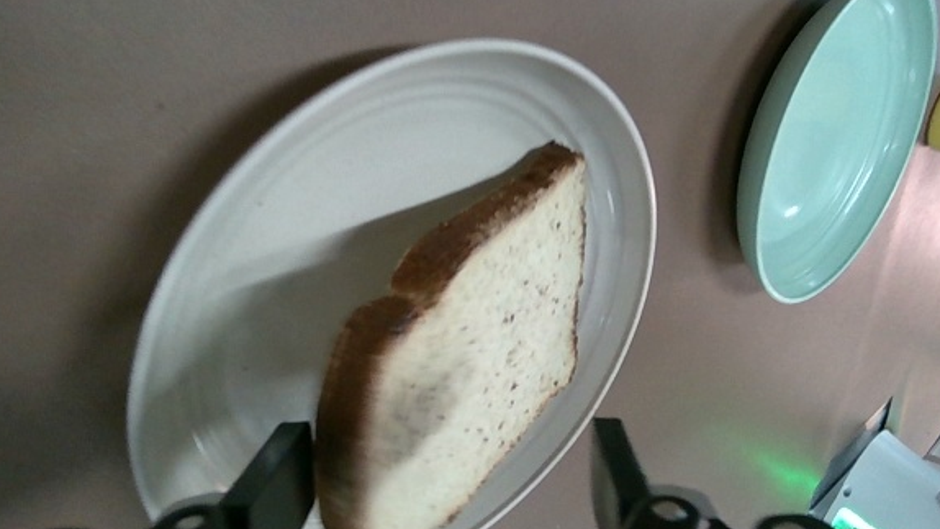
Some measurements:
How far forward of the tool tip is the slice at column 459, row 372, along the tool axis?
0.6 in
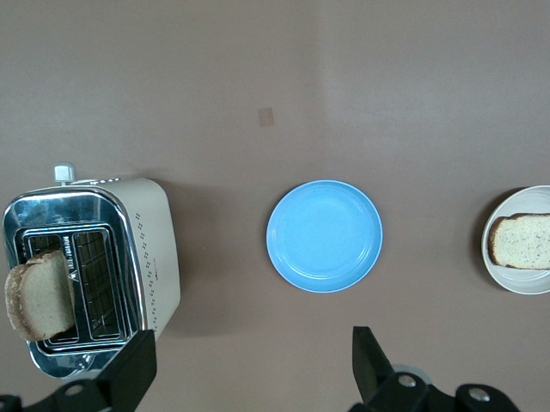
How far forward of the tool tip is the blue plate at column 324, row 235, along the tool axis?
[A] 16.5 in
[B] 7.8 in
[A]
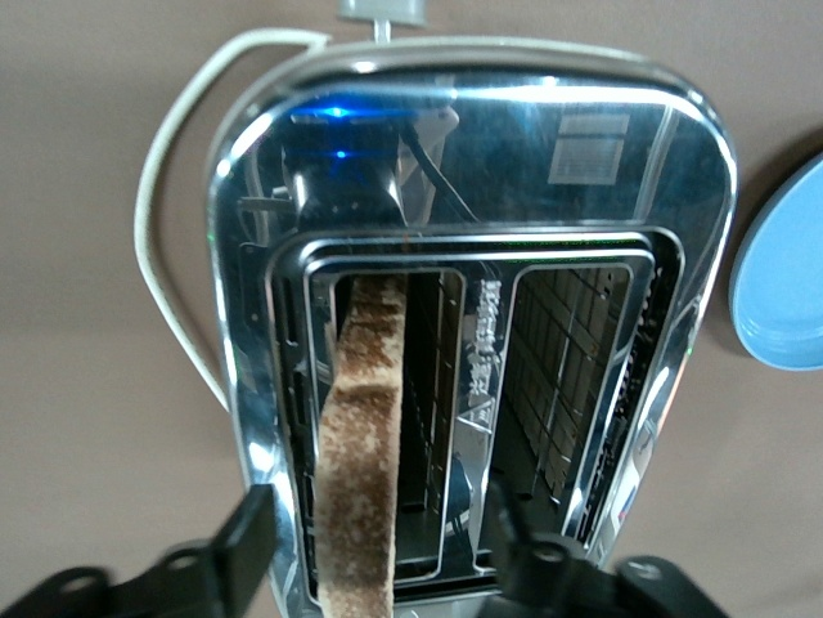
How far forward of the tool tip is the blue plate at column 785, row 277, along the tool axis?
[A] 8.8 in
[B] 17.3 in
[A]
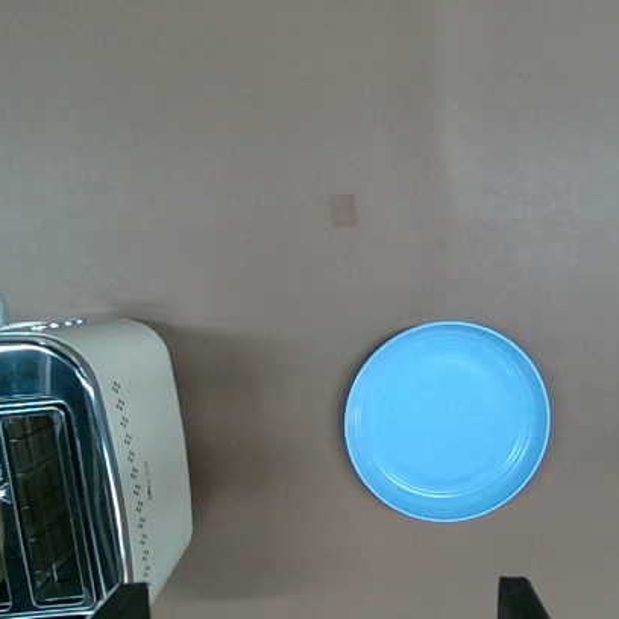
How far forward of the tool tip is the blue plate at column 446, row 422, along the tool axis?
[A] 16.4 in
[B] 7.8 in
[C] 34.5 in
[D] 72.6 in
[A]
